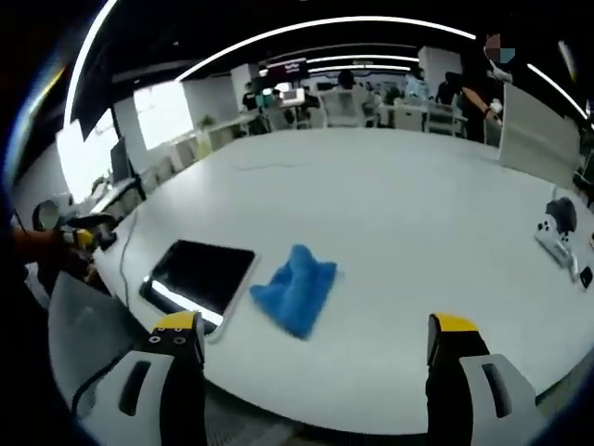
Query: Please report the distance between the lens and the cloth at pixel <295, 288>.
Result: approx. 22.6cm
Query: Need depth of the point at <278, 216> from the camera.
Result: approx. 38.9cm
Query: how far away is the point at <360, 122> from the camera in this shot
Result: approx. 182.7cm
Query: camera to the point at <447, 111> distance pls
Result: approx. 172.2cm
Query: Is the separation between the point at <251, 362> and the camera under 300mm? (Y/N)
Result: Y
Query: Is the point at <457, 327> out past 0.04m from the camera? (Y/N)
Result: Y
